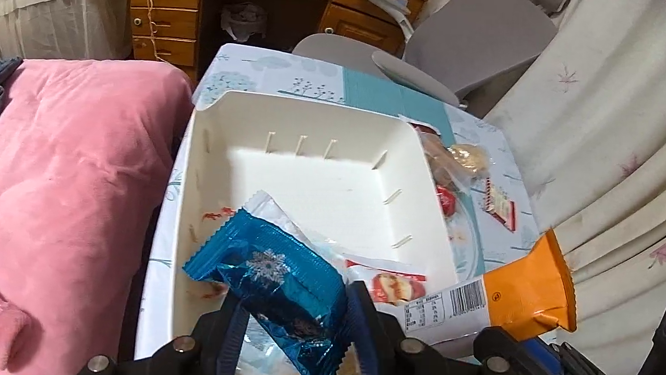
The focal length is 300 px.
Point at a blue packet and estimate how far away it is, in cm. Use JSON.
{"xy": [287, 287], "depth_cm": 10.7}
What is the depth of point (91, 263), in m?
0.380
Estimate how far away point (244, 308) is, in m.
0.106
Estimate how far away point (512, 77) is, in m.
0.510
